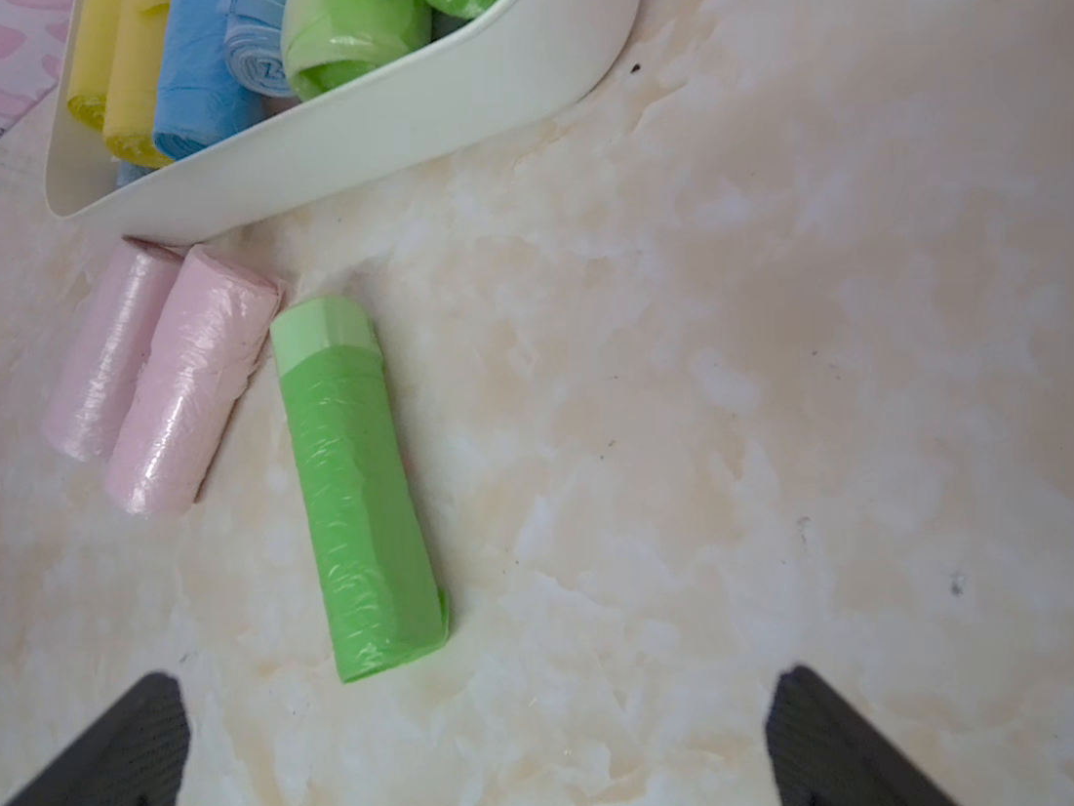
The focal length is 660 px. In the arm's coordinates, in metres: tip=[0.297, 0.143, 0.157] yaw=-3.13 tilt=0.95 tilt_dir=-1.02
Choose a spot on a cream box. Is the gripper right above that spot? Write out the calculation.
Cream box: pixel (588, 2)
Going straight down, the gripper lands at: (738, 633)
Offset right in the image ≈ -0.014 m
Offset up in the image ≈ 0.194 m
Image right, in the arm's axes = (cos(yaw), sin(yaw)) = (cos(-3.13), sin(-3.13)) = (-1.000, -0.012)
Image up, in the arm's axes = (-sin(yaw), cos(yaw)) = (0.012, -1.000)
Move = offset right × image right + offset up × image up = -0.014 × (-1.000, -0.012) + 0.194 × (0.012, -1.000) = (0.016, -0.194) m
New position = tip + move = (0.297, 0.143) + (0.016, -0.194) = (0.313, -0.051) m
Length of the move = √(0.016² + (-0.194)²) = 0.195 m
Lined up (within 0.02 m)? 0.195 ≥ 0.02, so no
